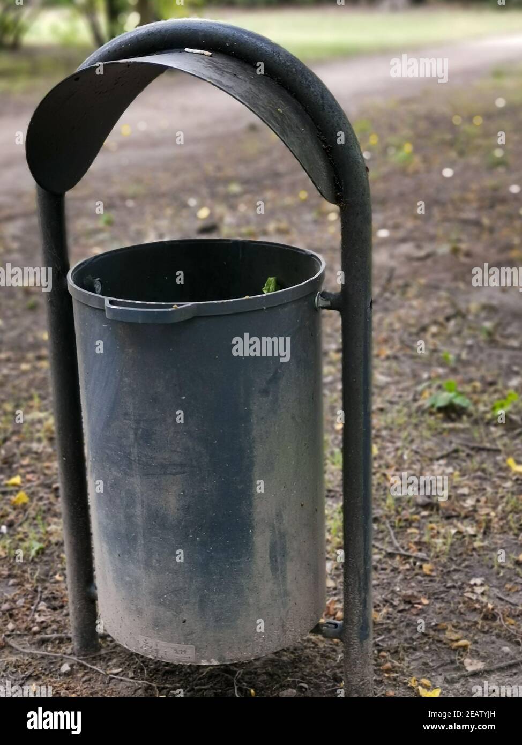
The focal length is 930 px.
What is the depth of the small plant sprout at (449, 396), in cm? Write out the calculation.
Edge pixels: (427, 403), (470, 403)
Physical size ≈ 20.0 cm
Size in the image = 470 - 427 = 43 px
Depth = focal length * physical size / size in the image = 930 * 20.0 / 43 = 432.6 cm
